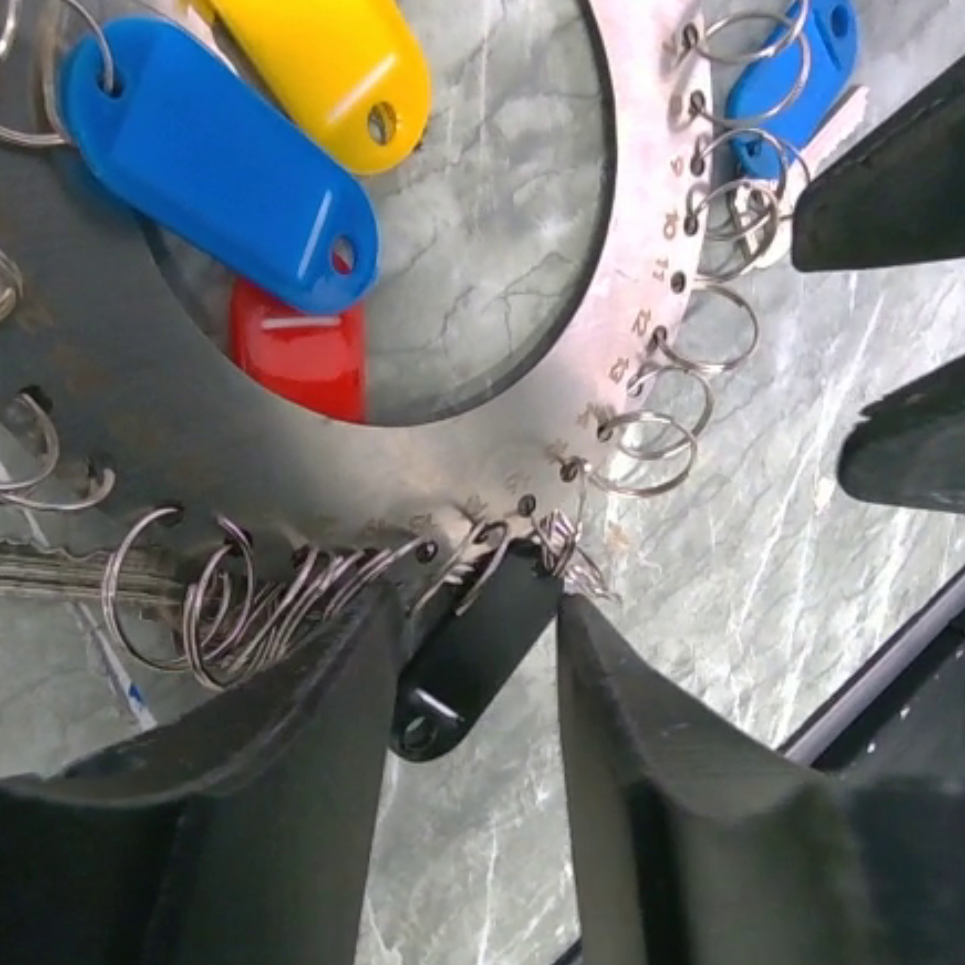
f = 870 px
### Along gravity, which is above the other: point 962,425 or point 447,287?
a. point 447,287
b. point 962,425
b

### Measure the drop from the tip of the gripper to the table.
1.6 centimetres

